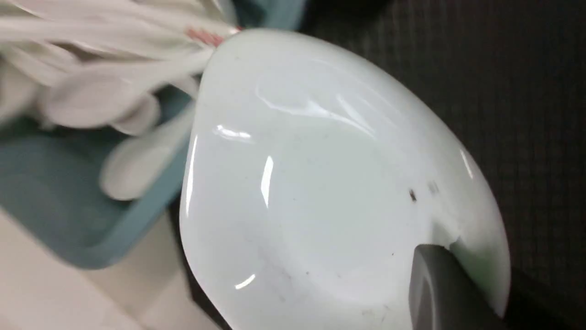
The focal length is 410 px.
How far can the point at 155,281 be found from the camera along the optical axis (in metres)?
0.340

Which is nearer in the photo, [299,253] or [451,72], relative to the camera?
[299,253]

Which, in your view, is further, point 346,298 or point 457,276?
point 346,298

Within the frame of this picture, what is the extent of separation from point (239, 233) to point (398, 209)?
6.4cm

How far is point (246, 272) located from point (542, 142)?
23.8 centimetres

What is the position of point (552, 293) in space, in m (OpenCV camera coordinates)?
(0.180, 0.086, 0.289)

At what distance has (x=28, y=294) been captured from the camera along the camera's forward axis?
35.5cm

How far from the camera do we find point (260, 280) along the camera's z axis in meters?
0.159

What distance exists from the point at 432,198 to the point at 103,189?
274mm

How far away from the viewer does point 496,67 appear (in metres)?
0.291

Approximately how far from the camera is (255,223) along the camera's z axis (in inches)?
6.30

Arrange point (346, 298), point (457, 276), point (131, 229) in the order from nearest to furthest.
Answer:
point (457, 276) < point (346, 298) < point (131, 229)

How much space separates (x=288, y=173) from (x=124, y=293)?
25.9 cm

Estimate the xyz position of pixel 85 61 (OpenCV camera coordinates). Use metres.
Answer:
(-0.147, -0.076, 0.291)

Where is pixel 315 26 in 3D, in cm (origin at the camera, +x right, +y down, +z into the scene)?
(1.5, -10.6, 30.7)

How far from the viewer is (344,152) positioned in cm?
13.1

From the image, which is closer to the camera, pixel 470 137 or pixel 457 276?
pixel 457 276

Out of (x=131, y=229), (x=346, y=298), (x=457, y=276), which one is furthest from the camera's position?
(x=131, y=229)

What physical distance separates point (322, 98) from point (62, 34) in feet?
0.788

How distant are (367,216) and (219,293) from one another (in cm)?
6.4

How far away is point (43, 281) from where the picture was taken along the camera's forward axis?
1.155 feet

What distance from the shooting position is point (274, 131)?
0.146 meters

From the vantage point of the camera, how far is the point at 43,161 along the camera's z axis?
291mm
